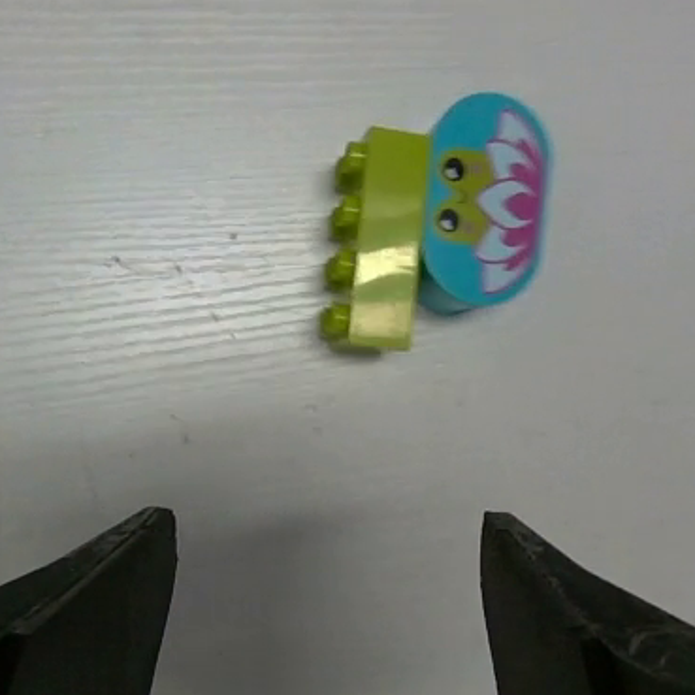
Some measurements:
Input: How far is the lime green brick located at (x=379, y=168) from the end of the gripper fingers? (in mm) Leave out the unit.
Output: 115
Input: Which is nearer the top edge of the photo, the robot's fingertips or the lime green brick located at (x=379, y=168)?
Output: the lime green brick located at (x=379, y=168)
